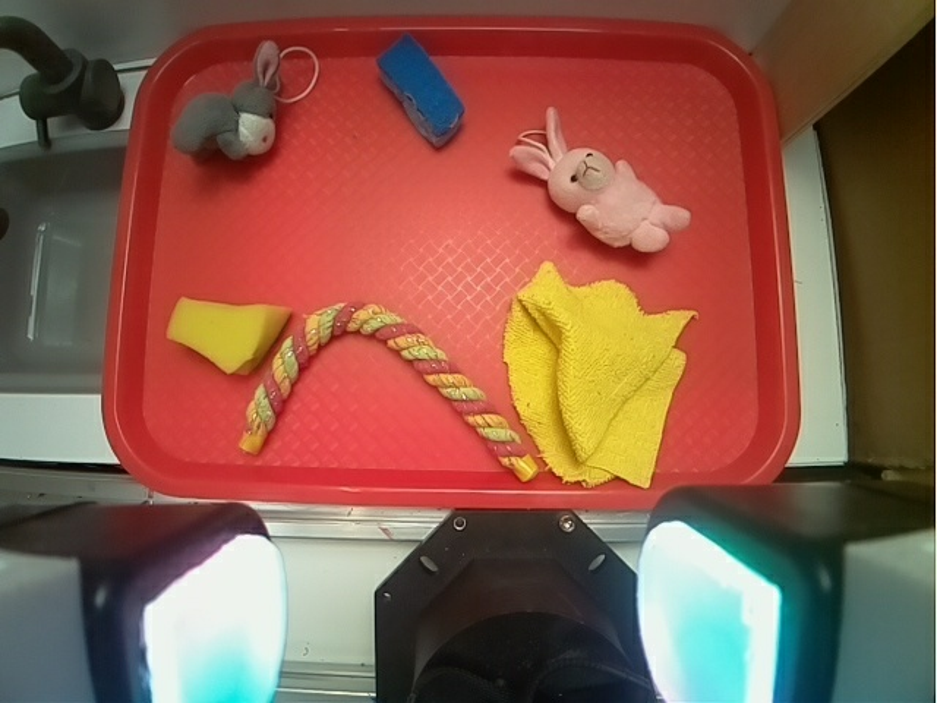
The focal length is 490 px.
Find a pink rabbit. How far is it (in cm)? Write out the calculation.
Position in the image: (603, 194)
Edges: (539, 143), (667, 244)
Size in the image = sqrt((667 - 539)^2 + (244 - 143)^2) = 163 px
Physical size ≈ 10.2 cm
Depth = focal length * physical size / size in the image = 490 * 10.2 / 163 = 30.7 cm
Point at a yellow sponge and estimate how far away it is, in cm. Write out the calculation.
Position in the image: (227, 333)
Edges: (167, 332), (274, 341)
Size in the image = sqrt((274 - 167)^2 + (341 - 332)^2) = 107 px
Physical size ≈ 6.4 cm
Depth = focal length * physical size / size in the image = 490 * 6.4 / 107 = 29.3 cm
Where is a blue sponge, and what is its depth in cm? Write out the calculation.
Position in the image: (420, 88)
Edges: (402, 105), (444, 75)
Size in the image = sqrt((444 - 402)^2 + (105 - 75)^2) = 52 px
Physical size ≈ 3.2 cm
Depth = focal length * physical size / size in the image = 490 * 3.2 / 52 = 30.2 cm
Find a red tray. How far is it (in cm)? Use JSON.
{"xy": [441, 484], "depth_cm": 29.0}
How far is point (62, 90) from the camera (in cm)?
28.1
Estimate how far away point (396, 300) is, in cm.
30.5
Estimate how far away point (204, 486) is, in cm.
28.8
